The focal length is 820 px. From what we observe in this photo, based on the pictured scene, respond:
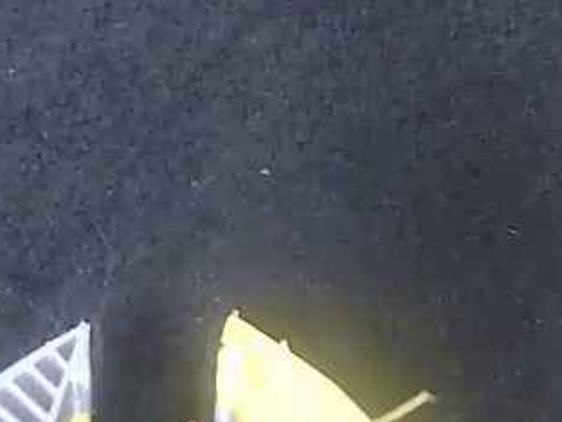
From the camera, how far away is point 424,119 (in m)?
0.15

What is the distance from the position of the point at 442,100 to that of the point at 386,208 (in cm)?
2.3

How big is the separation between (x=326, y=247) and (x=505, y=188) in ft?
0.12

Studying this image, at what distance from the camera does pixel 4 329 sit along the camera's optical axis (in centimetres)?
13.1

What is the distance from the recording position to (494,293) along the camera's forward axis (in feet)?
0.53

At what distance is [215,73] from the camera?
0.465 ft

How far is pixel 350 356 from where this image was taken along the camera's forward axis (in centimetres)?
15.1

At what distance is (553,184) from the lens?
16.4 centimetres

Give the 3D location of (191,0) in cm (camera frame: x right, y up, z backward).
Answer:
(-1.5, 3.6, -14.0)

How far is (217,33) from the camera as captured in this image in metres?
0.14

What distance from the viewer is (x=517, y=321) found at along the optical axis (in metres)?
0.16

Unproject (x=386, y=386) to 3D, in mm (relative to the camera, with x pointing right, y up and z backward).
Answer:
(19, -32, -153)

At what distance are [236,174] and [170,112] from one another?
0.052 feet

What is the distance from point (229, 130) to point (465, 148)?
46mm

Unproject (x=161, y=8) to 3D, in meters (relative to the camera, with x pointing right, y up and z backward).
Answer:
(-0.020, 0.034, -0.139)

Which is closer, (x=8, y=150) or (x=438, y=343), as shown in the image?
(x=8, y=150)

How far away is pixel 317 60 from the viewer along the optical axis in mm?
148

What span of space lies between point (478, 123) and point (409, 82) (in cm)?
1.6

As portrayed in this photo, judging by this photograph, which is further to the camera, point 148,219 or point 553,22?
point 553,22

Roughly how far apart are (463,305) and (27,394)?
8.5 cm

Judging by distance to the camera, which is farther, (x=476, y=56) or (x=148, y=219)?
(x=476, y=56)
